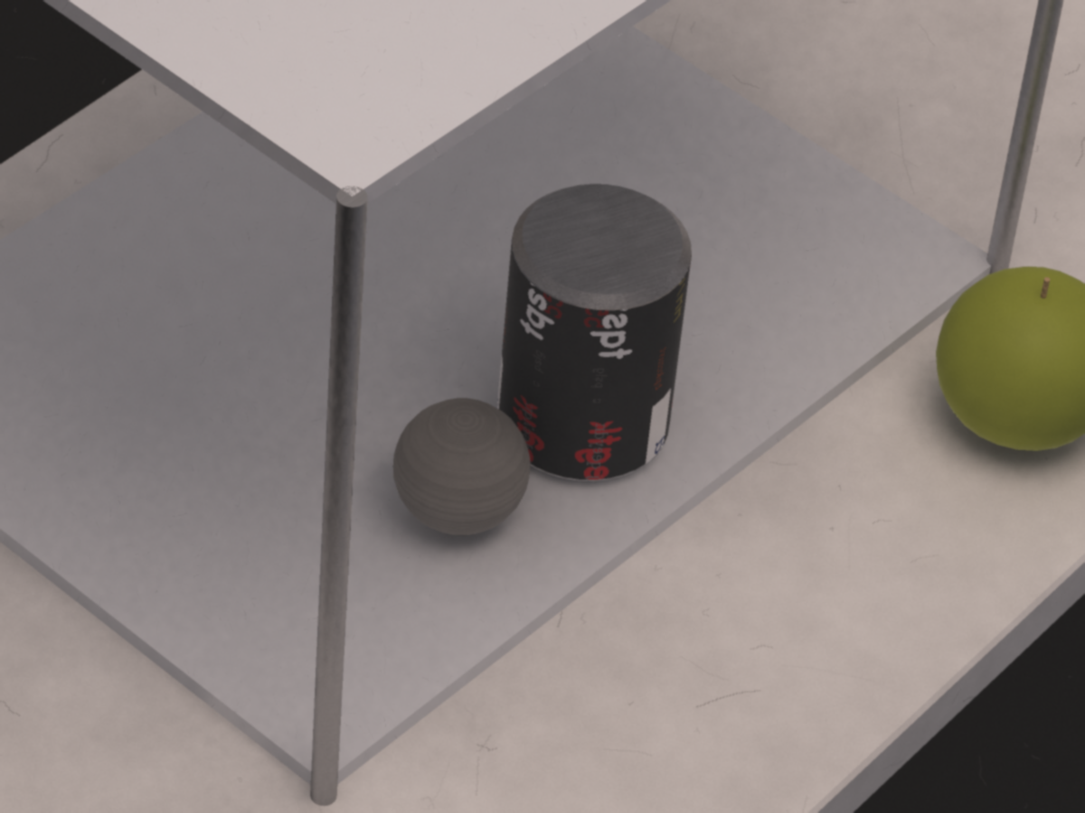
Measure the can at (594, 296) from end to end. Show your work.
Real size ≈ 12.6 cm
Endpoints: (571, 478), (609, 186)
Size in the image = √((609 − 571)² + (478 − 186)²) = 294 px
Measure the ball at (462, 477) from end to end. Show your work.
Real size ≈ 5.6 cm
Endpoints: (462, 398), (462, 534)
Size in the image = 534 − 398 = 136 px
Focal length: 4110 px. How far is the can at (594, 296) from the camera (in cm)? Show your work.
Depth = focal length × real size / size in the image = 4110 × 12.6 / 294 = 176.1 cm
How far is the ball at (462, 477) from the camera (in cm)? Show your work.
Depth = focal length × real size / size in the image = 4110 × 5.6 / 136 = 169.2 cm
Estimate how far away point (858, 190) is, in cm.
187.7
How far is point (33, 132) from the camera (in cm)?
315.8
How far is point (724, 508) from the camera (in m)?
1.744
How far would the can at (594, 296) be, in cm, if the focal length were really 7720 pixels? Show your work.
Depth = focal length × real size / size in the image = 7720 × 12.6 / 294 = 330.9 cm
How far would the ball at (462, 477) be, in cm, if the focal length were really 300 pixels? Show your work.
Depth = focal length × real size / size in the image = 300 × 5.6 / 136 = 12.4 cm
